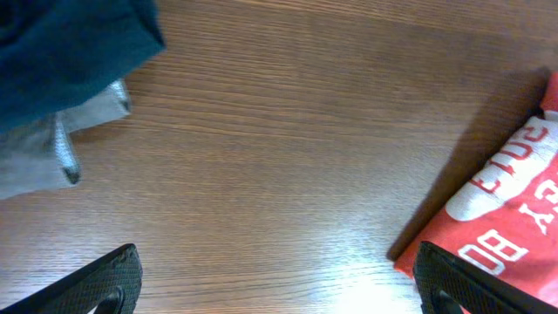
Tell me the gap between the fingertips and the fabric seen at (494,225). The fingertips are 0.267m from the fabric seen at (494,225).
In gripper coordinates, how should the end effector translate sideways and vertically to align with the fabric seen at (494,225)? The sideways and vertical offset from the gripper's axis to the fabric seen at (494,225) is 0.204m to the right and 0.102m down.
